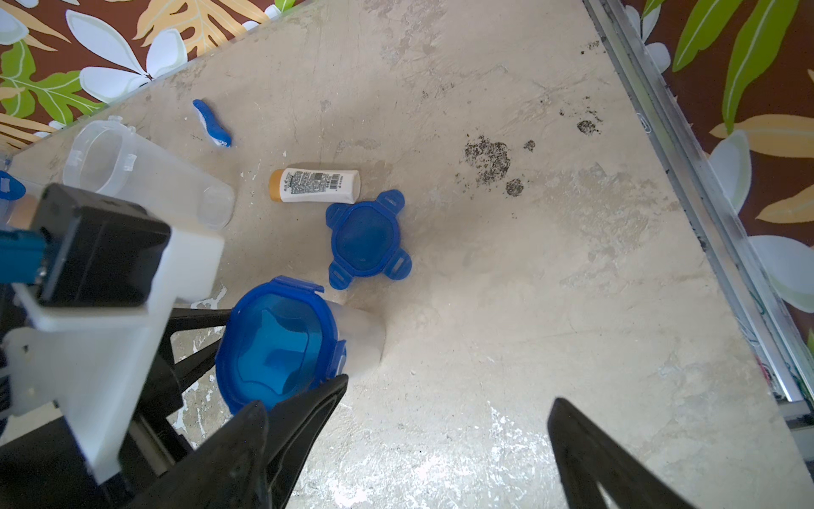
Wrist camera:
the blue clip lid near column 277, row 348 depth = 0.18 m
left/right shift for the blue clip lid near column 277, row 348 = 0.08 m to the left
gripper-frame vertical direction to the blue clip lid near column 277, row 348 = down
